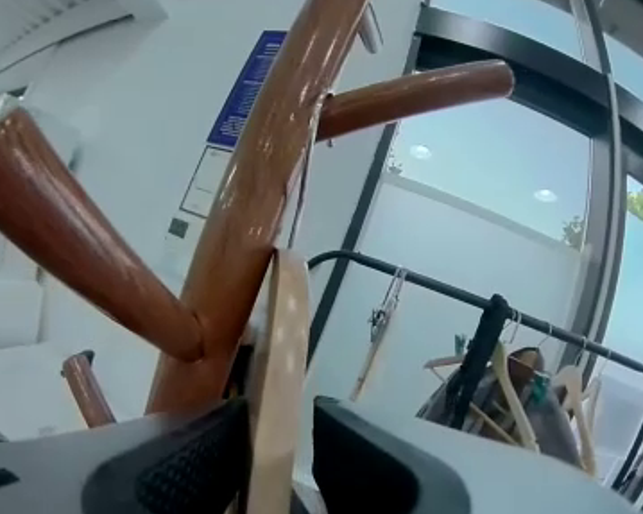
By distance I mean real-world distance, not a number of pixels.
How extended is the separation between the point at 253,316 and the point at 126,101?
3.994 ft

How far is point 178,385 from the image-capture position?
9.6cm

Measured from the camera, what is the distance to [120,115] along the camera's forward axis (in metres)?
0.82

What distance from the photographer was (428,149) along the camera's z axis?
100.6cm

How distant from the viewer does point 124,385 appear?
70.9 centimetres

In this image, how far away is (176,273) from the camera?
692mm

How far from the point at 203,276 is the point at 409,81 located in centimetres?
11.9

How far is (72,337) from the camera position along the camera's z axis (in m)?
0.75

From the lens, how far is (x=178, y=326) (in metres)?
0.08

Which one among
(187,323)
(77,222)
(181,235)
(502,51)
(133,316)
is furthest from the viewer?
(502,51)

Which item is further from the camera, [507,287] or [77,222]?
[507,287]

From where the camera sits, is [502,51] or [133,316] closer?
[133,316]

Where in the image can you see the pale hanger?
(274, 407)

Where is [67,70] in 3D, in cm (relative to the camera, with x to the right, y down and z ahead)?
(-138.5, -108.2, 94.9)

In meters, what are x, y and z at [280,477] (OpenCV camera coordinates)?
(-0.011, 0.070, 0.071)

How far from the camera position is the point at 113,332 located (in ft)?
2.39

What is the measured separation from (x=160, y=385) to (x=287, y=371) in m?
0.07

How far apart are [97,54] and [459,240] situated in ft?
6.21
